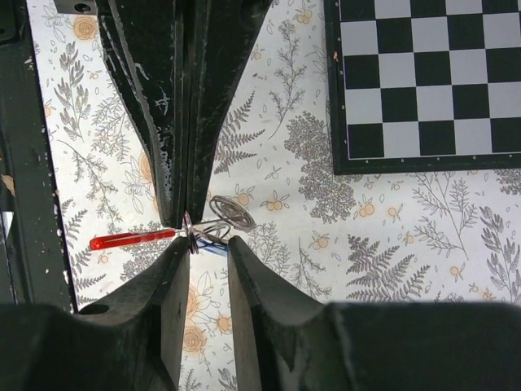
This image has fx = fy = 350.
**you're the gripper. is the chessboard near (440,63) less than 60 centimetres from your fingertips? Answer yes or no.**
Yes

